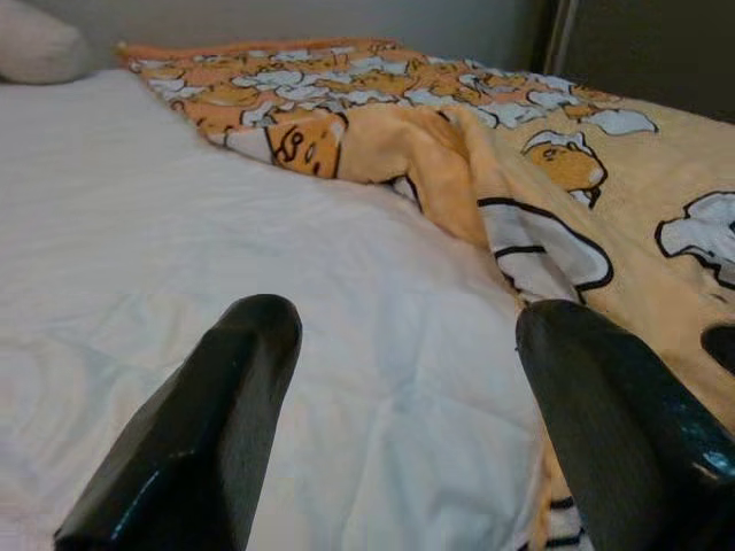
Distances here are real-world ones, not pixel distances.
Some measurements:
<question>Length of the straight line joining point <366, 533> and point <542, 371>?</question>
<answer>193 mm</answer>
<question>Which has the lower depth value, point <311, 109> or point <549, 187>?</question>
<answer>point <549, 187></answer>
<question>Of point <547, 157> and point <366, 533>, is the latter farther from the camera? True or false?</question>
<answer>false</answer>
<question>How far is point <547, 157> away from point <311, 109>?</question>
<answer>377 mm</answer>
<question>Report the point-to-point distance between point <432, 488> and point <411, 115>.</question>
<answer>378 mm</answer>
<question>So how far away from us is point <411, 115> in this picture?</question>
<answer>504 mm</answer>
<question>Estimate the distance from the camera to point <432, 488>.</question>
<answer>270 mm</answer>
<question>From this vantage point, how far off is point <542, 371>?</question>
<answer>96 mm</answer>
